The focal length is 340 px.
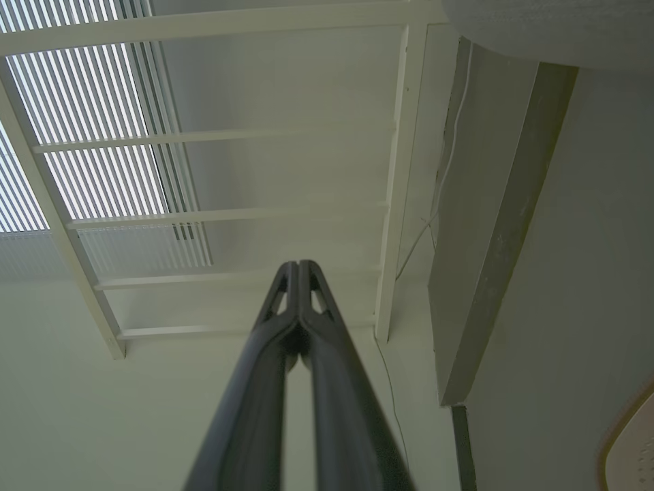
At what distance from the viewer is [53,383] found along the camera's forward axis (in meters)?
0.955

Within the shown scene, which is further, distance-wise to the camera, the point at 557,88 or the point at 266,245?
the point at 266,245

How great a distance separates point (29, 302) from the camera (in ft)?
3.416

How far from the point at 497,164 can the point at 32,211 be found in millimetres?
1371

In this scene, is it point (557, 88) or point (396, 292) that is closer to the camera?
point (557, 88)

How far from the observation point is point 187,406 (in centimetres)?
96.8

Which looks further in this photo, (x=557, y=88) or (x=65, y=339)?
(x=65, y=339)

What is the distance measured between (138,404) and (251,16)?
108.7cm

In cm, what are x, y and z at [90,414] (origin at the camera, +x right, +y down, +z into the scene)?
(-73.5, 53.0, 93.4)

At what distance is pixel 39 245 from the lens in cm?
102.2

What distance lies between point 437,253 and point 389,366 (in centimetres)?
37.5

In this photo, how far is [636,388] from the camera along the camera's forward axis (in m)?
0.512

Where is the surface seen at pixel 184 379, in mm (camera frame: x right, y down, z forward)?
(-448, 424, 993)

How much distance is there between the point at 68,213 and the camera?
74.8 centimetres

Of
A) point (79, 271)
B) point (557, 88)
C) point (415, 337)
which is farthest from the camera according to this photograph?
point (415, 337)

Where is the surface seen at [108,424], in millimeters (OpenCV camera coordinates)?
(-669, 554, 929)

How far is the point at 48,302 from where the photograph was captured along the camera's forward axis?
1.047 m

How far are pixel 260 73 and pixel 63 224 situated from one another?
622 mm

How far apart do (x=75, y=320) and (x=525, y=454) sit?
134.8 cm

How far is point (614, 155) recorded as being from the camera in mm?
522

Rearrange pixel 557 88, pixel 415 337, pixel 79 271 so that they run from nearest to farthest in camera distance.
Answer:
1. pixel 557 88
2. pixel 79 271
3. pixel 415 337

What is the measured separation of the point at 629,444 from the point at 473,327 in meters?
0.482

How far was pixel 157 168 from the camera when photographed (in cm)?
82.6
